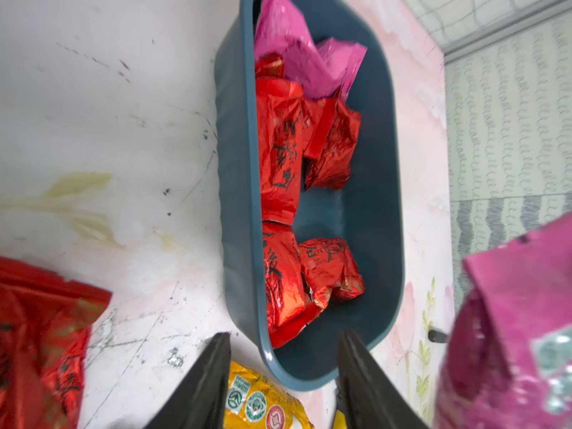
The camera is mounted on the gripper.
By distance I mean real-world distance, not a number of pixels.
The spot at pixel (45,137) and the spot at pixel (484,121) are 73.4 cm apart.
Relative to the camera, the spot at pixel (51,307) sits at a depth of 9.9 cm.
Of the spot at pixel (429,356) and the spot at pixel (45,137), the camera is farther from the spot at pixel (429,356).
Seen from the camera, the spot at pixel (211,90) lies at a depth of 17.7 cm.
